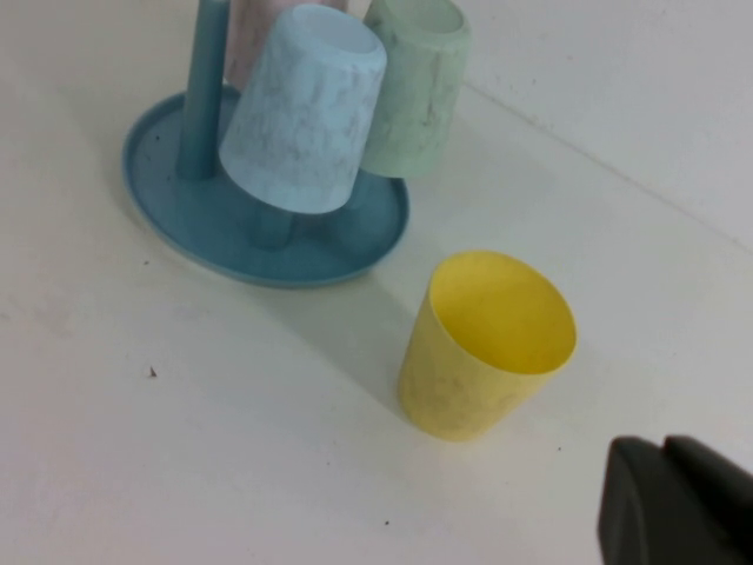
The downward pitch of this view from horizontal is 45 deg.
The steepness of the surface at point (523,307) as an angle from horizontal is 81 deg.
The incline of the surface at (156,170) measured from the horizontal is 1 deg.
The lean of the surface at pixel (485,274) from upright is 11 deg.
